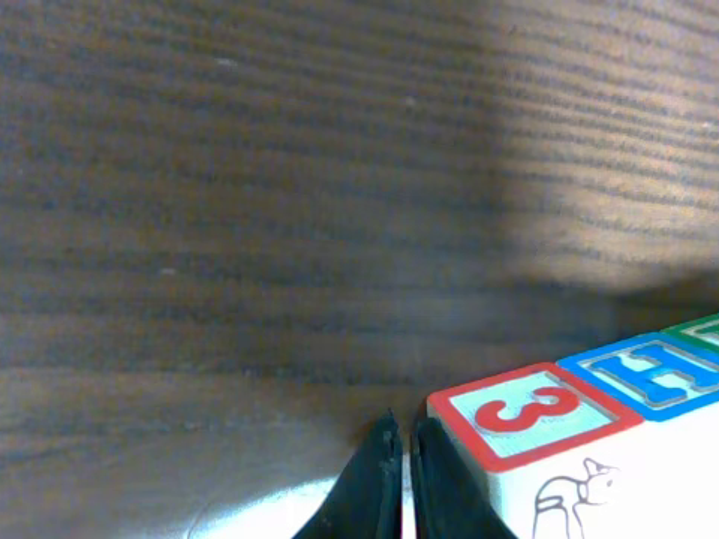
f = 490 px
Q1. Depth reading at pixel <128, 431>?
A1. 85mm

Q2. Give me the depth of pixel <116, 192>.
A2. 79mm

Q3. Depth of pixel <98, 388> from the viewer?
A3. 83mm

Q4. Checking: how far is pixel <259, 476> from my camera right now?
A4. 93mm

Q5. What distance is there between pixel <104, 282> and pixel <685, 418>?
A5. 99mm

